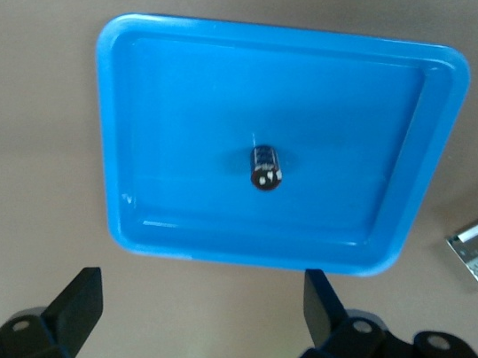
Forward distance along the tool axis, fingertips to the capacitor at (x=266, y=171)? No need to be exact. around 0.17 meters
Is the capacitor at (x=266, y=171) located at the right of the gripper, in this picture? yes
